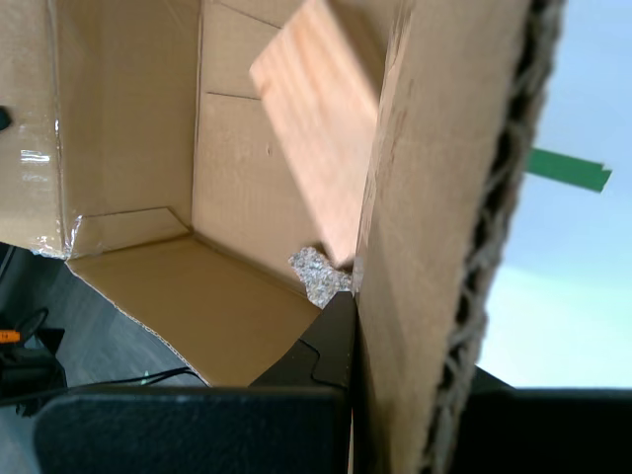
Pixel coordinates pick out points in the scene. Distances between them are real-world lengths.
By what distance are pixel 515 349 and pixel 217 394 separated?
25.7cm

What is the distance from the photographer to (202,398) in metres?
0.035

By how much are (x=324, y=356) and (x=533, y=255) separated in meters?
0.208

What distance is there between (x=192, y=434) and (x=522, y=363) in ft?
0.854

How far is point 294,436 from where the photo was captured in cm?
3.7

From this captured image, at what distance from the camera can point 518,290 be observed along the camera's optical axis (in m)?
0.240

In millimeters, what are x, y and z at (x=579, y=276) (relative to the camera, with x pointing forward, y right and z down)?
(222, 148, 22)

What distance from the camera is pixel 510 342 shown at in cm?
24.8

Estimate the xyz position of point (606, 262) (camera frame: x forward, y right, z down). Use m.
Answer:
(0.213, 0.158, 0.013)

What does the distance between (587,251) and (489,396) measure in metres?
0.221

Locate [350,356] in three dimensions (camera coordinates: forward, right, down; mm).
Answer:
(69, 5, 21)

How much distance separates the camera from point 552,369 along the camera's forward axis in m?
0.237

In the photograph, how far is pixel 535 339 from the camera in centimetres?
24.1

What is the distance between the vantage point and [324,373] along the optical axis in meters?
0.062

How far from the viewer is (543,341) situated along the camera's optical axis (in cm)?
23.9

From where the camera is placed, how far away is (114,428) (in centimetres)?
3.6
